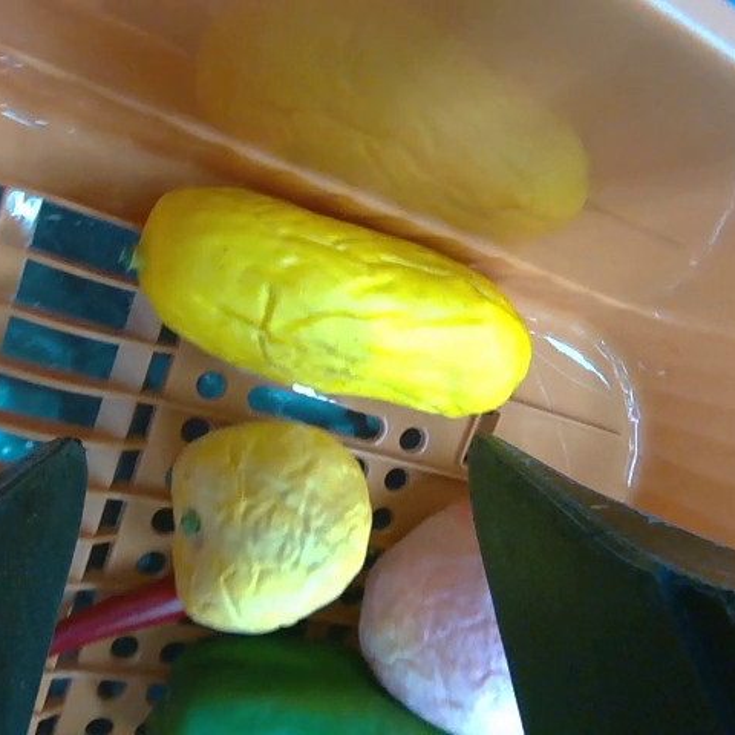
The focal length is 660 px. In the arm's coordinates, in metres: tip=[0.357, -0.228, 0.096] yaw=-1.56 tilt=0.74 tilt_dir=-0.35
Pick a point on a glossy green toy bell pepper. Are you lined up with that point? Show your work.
Glossy green toy bell pepper: at (256, 685)
Going straight down, the gripper lands at: (213, 390)
Error right in the image: about 0.002 m
Error up in the image: about -0.081 m
Image right, in the arm's axes = (cos(yaw), sin(yaw)) = (cos(-1.56), sin(-1.56)) = (0.011, -1.000)
Image up, in the arm's axes = (-sin(yaw), cos(yaw)) = (1.000, 0.011)
Move = error right * image right + error up * image up = 0.002 * (0.011, -1.000) + (-0.081) * (1.000, 0.011) = (-0.081, -0.003) m
New position = tip + move = (0.357, -0.228) + (-0.081, -0.003) = (0.276, -0.231) m
Distance to move = sqrt((-0.081)^2 + (-0.003)^2) = 0.081 m
Lined up (within 0.02 m)? 0.081 >= 0.02, so no
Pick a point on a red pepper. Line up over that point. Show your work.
Red pepper: at (149, 605)
Going straight down, the gripper lands at: (213, 390)
Error right in the image: about -0.025 m
Error up in the image: about -0.063 m
Image right, in the arm's axes = (cos(yaw), sin(yaw)) = (cos(-1.56), sin(-1.56)) = (0.011, -1.000)
Image up, in the arm's axes = (-sin(yaw), cos(yaw)) = (1.000, 0.011)
Move = error right * image right + error up * image up = -0.025 * (0.011, -1.000) + (-0.063) * (1.000, 0.011) = (-0.063, 0.024) m
New position = tip + move = (0.357, -0.228) + (-0.063, 0.024) = (0.294, -0.204) m
Distance to move = sqrt((-0.063)^2 + 0.024^2) = 0.067 m
Already lined up (within 0.02 m)? 0.067 >= 0.02, so no
